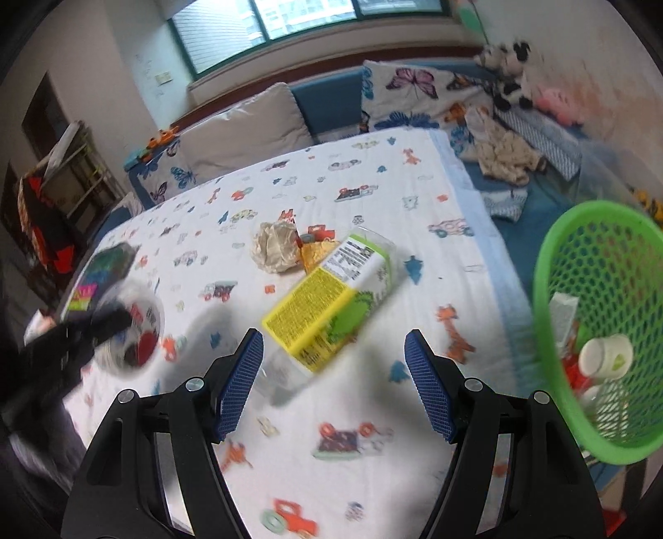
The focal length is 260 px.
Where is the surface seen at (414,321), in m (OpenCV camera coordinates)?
(0.066, 0.044, 0.198)

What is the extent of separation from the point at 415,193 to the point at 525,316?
195mm

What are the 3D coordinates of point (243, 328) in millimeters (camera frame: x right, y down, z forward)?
(-89, 60, 238)

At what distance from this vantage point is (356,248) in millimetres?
189

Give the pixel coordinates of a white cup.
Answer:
(606, 358)

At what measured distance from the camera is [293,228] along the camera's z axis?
24.3 centimetres

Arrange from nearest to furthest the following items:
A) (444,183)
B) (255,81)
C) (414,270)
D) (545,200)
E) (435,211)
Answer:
(414,270) < (435,211) < (444,183) < (545,200) < (255,81)

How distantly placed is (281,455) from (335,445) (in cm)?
4.3

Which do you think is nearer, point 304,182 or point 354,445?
point 354,445

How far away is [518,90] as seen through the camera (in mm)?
645

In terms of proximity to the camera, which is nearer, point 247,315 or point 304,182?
point 247,315

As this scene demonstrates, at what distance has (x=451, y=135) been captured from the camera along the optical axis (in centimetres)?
80.2

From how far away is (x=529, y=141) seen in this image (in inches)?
26.36

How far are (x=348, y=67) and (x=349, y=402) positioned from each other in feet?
4.763

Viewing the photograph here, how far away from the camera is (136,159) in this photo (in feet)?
3.735

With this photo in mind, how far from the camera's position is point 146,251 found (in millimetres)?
416

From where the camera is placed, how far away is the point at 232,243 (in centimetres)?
33.3

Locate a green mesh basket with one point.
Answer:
[551, 265]

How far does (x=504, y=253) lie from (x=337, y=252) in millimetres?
164

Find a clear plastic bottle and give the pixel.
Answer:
(332, 299)
